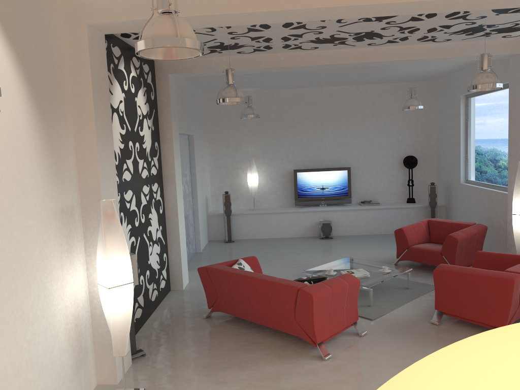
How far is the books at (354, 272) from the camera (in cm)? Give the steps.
Opposite edges: (341, 274), (367, 271)
Physical size ≈ 37.7 cm
Size in the image = √((367 − 341)² + (274 − 271)²) = 26 px
Focal length ≈ 450 px
Depth = focal length × physical size / size in the image = 450 × 37.7 / 26 = 652.5 cm
